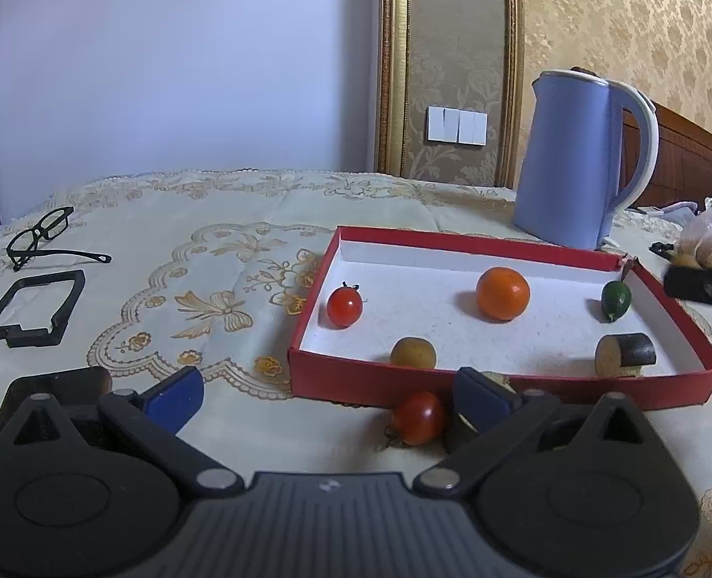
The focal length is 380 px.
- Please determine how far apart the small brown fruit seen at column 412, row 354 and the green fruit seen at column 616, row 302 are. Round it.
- 21cm
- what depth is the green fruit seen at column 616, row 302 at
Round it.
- 28cm
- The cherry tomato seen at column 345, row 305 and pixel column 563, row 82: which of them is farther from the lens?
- Pixel column 563, row 82
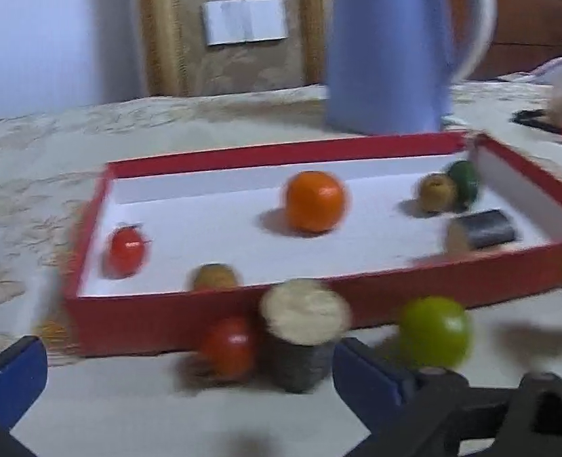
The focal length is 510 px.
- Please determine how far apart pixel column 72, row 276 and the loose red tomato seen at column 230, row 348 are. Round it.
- 9cm
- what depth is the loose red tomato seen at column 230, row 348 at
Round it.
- 20cm
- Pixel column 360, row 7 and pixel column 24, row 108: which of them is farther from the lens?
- Pixel column 24, row 108
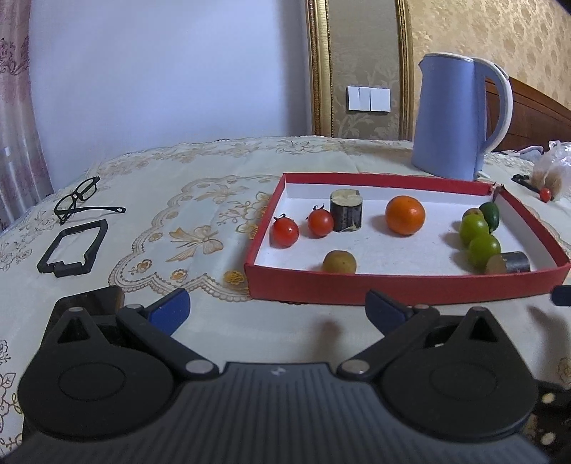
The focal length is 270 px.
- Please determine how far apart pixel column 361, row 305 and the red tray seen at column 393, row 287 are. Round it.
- 3cm
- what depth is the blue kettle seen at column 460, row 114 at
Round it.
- 35cm
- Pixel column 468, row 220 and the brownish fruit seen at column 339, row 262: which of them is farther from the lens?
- Pixel column 468, row 220
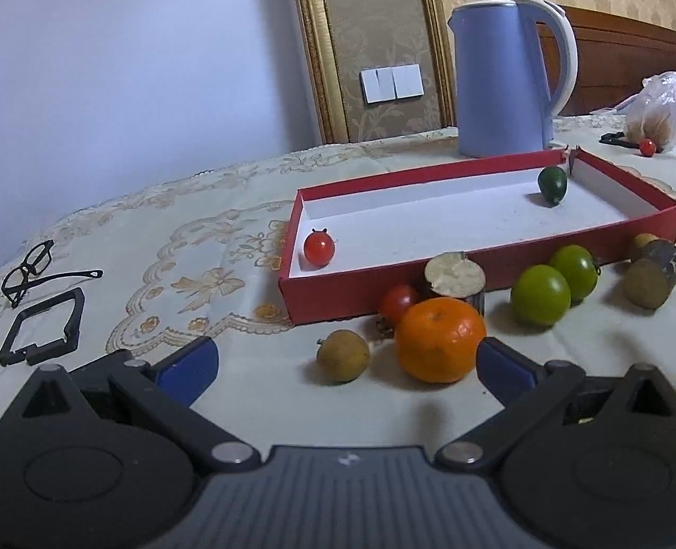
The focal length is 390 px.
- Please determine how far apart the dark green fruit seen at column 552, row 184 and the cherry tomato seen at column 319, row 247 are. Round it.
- 23cm
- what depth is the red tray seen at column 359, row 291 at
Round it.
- 24cm
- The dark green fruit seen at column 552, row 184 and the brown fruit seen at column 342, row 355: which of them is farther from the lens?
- The dark green fruit
